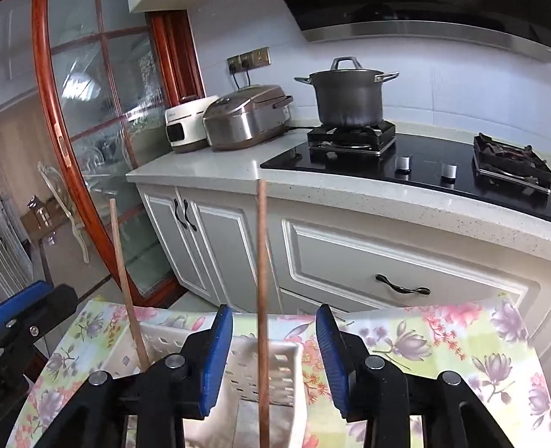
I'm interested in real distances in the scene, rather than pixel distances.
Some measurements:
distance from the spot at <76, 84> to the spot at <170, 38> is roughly 59.0 cm
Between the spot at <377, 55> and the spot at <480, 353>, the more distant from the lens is the spot at <377, 55>.
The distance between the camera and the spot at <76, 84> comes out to 84.6 cm.
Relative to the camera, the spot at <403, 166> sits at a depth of 47.9 cm.
